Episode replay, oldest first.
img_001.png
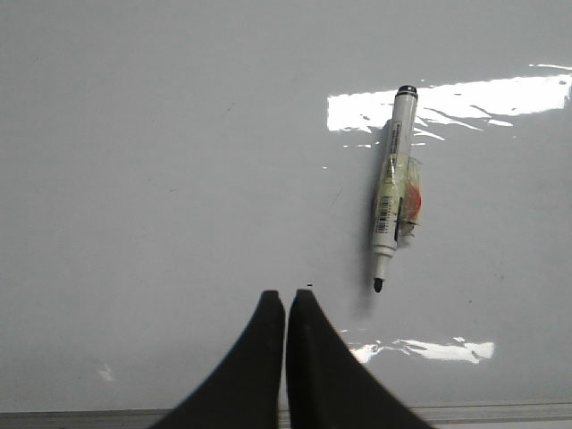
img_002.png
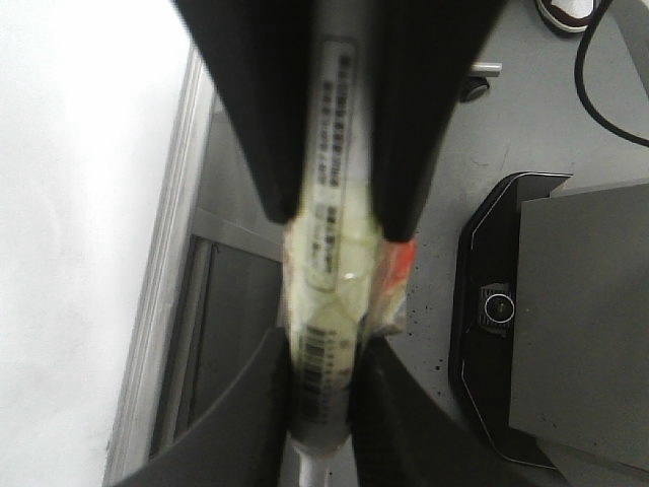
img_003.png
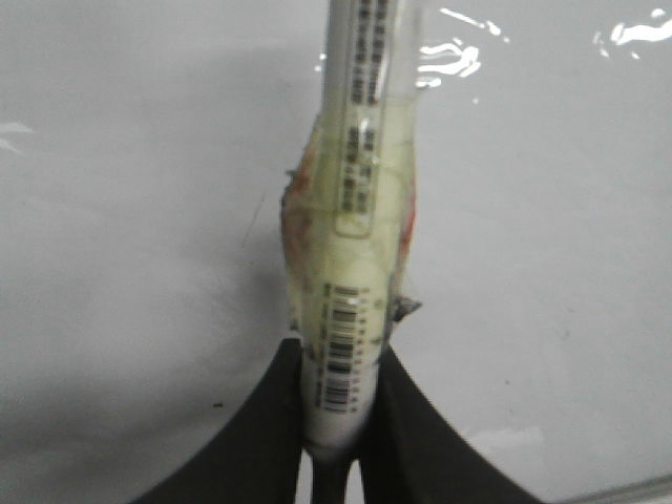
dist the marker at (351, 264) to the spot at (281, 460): 3.0 cm
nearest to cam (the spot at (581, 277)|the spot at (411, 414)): the spot at (411, 414)
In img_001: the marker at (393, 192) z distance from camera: 26.9 cm
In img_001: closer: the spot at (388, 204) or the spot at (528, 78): the spot at (388, 204)
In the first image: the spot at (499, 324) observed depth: 26.5 cm
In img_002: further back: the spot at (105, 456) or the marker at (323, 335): the spot at (105, 456)
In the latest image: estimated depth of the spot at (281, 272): 15.7 cm
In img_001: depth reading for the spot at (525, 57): 32.7 cm
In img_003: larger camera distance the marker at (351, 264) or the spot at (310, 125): the spot at (310, 125)
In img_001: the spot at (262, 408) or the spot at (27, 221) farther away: the spot at (27, 221)
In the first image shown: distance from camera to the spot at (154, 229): 28.8 cm
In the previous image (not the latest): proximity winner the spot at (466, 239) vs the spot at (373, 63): the spot at (373, 63)
